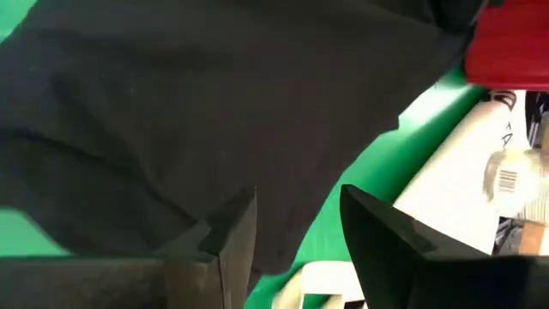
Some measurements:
Distance of the spot at pixel [373, 179] from the lens?
(A) 101.5 centimeters (B) 50.1 centimeters (C) 24.7 centimeters
(C)
I'm trying to tell which is farther from the camera, the spot at pixel [62, 118] or the cloth near [214, 112].
(A) the spot at pixel [62, 118] (B) the cloth near [214, 112]
(B)
Distance from camera to the spot at pixel [348, 49]: does it exceed 50 centimeters?
(A) Yes (B) No
(B)
quick check: the spot at pixel [163, 151] or the spot at pixel [405, 249] closer to cam?
(A) the spot at pixel [163, 151] (B) the spot at pixel [405, 249]
(B)
From the camera, how far is the spot at pixel [355, 48]?
(A) 37.9 centimeters (B) 19.4 centimeters
(B)
distance camera the spot at pixel [274, 31]
(A) 9.1 centimeters (B) 5.1 centimeters (C) 16.4 centimeters (D) 29.3 centimeters
(C)
